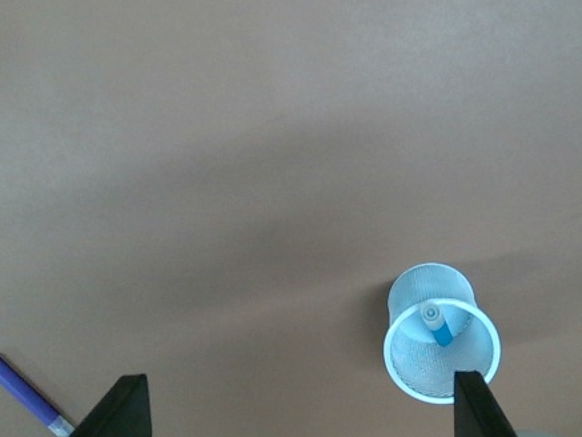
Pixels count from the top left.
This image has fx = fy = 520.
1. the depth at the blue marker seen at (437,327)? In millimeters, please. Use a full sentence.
The depth of the blue marker seen at (437,327) is 476mm.
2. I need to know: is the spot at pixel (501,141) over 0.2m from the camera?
yep
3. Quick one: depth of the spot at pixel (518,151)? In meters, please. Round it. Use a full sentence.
Along the camera's viewing axis, the spot at pixel (518,151) is 0.44m out.
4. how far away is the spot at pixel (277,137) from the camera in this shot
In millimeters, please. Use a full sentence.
Measured from the camera, the spot at pixel (277,137) is 469mm away.
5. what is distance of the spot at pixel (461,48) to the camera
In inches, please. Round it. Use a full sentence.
From where the picture was taken, the spot at pixel (461,48) is about 17in away.
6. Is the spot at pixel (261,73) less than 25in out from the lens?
yep
